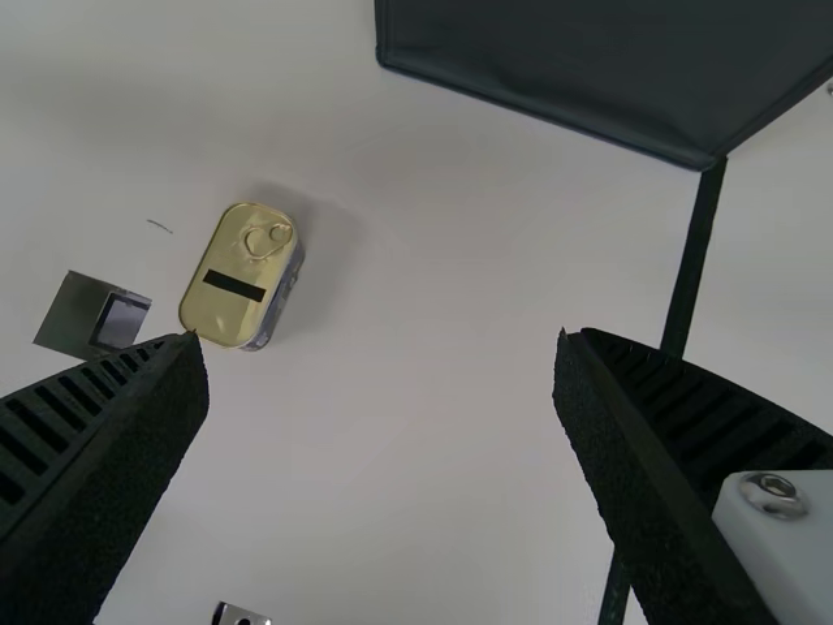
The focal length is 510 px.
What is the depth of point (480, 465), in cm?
37.6
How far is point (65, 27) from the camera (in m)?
0.43
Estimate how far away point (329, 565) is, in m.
0.36
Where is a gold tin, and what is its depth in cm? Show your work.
Position in the image: (247, 272)
Endpoints: (215, 343), (274, 209)
Span in the image = √((274 − 215)² + (343 − 209)²) = 146 px
Actual span ≈ 10.0 cm
Distance from the camera = focal length × actual span / span in the image = 510 × 10.0 / 146 = 34.9 cm
